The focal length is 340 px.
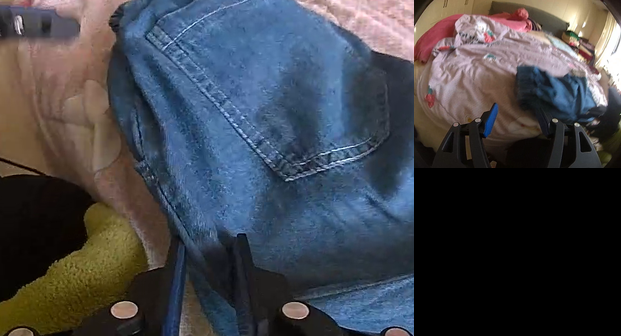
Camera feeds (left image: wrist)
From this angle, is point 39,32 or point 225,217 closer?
point 225,217

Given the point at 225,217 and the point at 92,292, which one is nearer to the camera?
the point at 92,292

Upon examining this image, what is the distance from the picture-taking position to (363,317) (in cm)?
10.7

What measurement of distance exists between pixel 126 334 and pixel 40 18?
6.43 inches

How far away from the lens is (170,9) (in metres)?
0.155

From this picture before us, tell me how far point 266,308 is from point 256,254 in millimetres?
44

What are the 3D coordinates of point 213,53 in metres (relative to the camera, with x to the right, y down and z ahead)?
(0.003, -0.052, 0.148)

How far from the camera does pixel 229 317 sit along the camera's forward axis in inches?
4.74

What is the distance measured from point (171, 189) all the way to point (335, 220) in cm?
6.6

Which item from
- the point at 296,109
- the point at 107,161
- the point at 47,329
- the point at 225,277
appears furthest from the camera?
the point at 107,161

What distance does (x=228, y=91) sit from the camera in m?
0.145

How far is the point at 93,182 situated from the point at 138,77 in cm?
7.5

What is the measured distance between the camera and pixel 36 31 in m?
0.155

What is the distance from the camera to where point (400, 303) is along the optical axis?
105 mm

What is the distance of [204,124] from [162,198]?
0.035 m

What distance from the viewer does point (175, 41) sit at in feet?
0.483

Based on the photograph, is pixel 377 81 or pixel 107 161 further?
pixel 107 161

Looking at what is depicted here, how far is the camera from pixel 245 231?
0.128 metres

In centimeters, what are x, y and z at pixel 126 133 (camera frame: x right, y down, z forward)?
(-3.5, -1.5, 14.4)

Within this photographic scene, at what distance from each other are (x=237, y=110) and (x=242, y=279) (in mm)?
75

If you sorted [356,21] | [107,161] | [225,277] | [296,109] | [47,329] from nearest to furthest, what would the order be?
[47,329] < [225,277] < [296,109] < [107,161] < [356,21]

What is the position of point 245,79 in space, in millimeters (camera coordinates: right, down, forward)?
(18, -40, 148)

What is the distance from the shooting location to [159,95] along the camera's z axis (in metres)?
0.141
